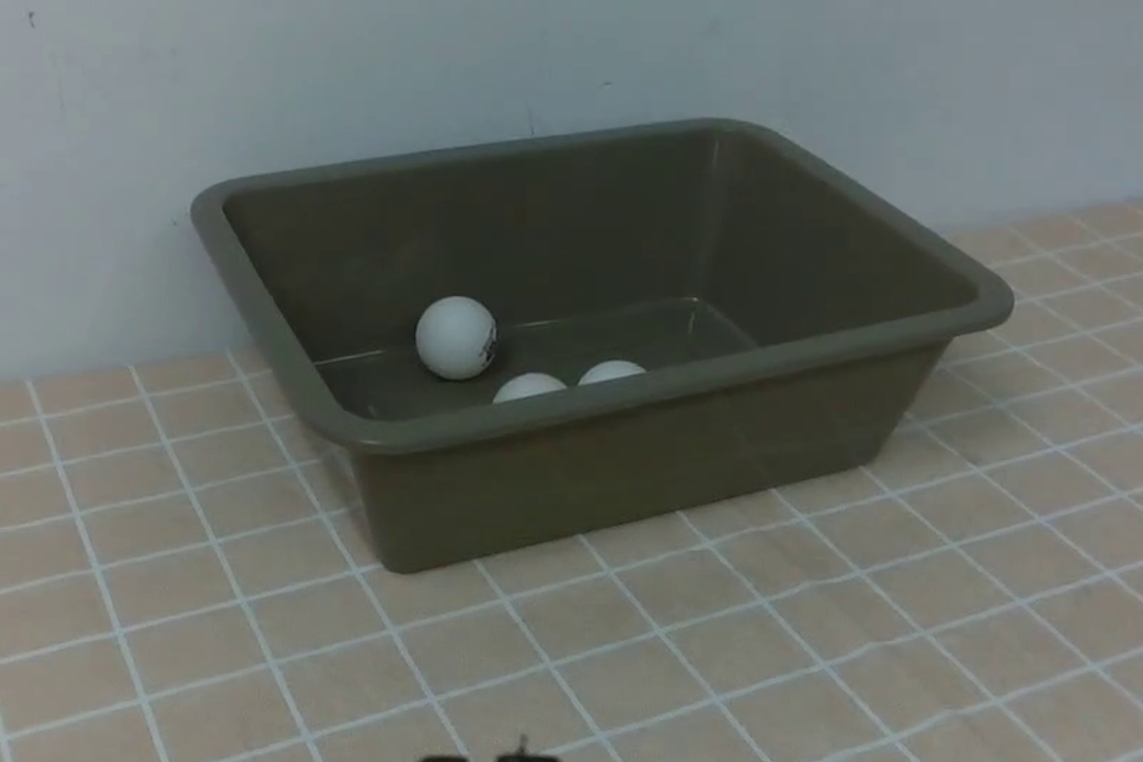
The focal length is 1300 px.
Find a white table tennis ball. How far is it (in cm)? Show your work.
Location: (453, 337)
Edge pixels: (455, 296), (455, 378)
Span in pixels = 378 - 296 = 82 px
Actual span ≈ 3.9 cm
Depth = focal length × actual span / span in pixels = 1300 × 3.9 / 82 = 61.8 cm
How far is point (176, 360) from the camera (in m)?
0.652
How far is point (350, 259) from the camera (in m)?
0.624
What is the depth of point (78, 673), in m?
0.474
